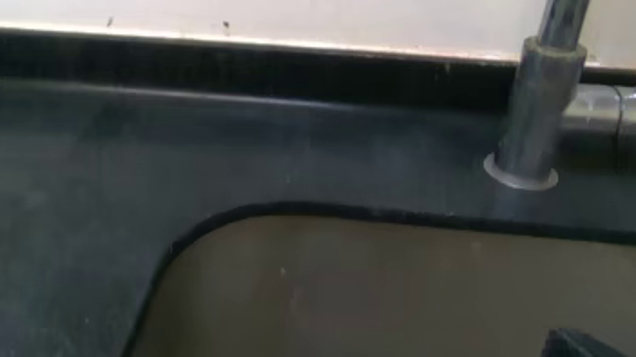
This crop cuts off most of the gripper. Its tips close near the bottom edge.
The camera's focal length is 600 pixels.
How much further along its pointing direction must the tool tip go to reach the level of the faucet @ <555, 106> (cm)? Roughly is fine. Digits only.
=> 27
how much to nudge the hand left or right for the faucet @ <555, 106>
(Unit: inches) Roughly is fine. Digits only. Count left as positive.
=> -7
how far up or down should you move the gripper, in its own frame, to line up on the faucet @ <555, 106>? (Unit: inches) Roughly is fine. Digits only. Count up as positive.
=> -3
